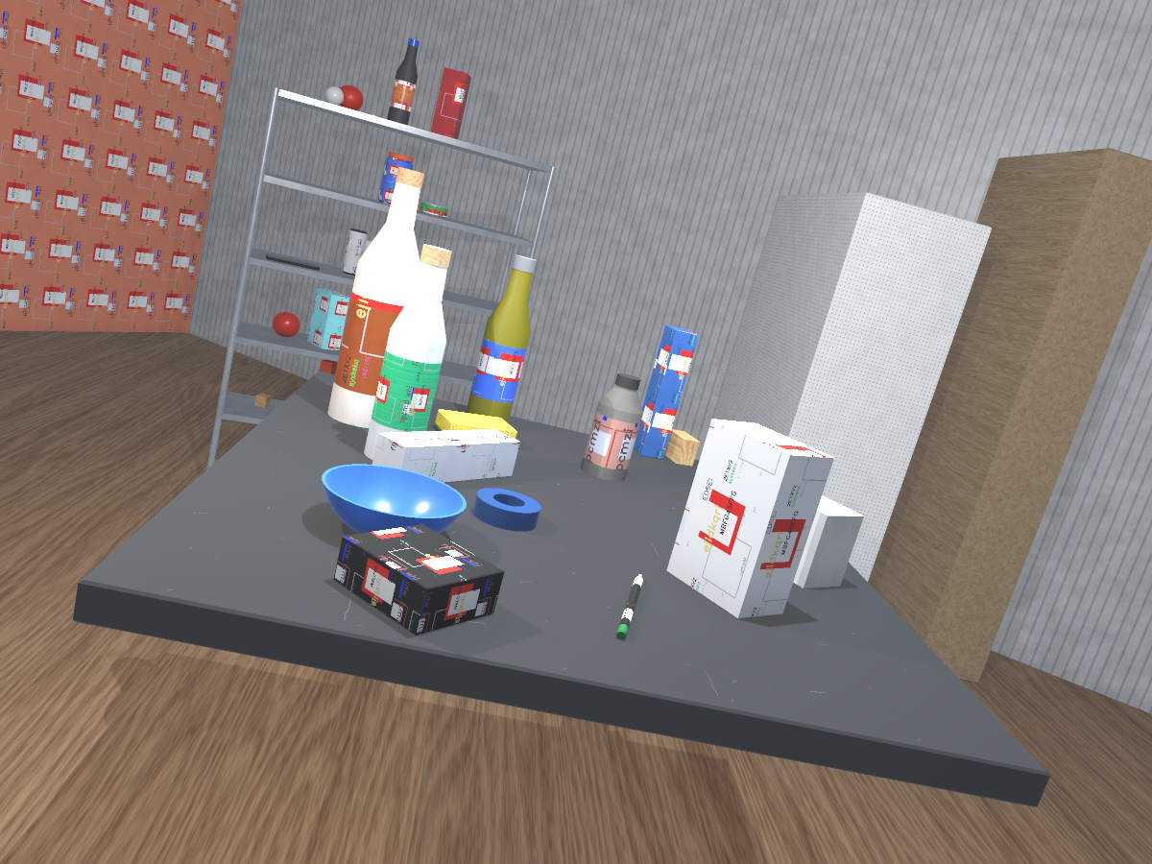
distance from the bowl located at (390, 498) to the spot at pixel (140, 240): 4.0 m
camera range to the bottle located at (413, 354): 0.9 m
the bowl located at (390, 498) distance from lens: 0.8 m
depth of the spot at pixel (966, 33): 3.0 m
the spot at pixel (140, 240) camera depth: 4.3 m
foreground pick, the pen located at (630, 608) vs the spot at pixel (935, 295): The pen located at (630, 608)
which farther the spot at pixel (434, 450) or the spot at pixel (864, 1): The spot at pixel (864, 1)
